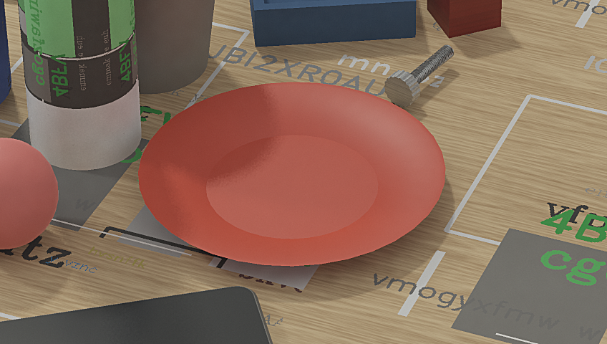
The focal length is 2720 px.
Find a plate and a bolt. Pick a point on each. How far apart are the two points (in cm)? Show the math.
Plate: pixel (291, 173), depth ≈ 143.7 cm
Bolt: pixel (409, 82), depth ≈ 148.1 cm
Gap in the image plane ≈ 8.1 cm
Depth gap = 148.1 - 143.7 = 4.4 cm
Total distance = sqrt(gap in the image plane^2 + depth gap^2) = sqrt(8.1^2 + 4.4^2) = 9.2 cm
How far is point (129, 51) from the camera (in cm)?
142.5
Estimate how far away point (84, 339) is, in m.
1.324
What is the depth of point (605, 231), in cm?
140.1
